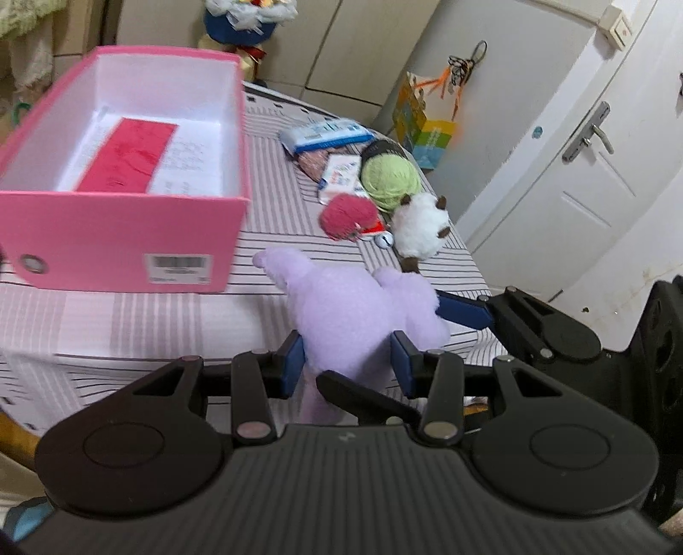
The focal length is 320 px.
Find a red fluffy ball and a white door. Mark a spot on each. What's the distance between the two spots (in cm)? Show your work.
Red fluffy ball: at (348, 213), depth ≈ 34.9 cm
White door: at (567, 170), depth ≈ 73.7 cm
Difference in the image plane ≈ 68.3 cm
Depth difference = 73.7 − 34.9 = 38.8 cm
Straight-line distance = √(difference in the image plane² + depth difference²) = √(68.3² + 38.8²) = 78.6 cm
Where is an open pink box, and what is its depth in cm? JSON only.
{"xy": [127, 230], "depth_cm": 16.8}
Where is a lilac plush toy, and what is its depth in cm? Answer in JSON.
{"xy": [341, 308], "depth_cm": 15.3}
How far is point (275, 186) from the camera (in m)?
0.38
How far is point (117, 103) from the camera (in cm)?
31.4
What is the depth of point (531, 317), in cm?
17.4
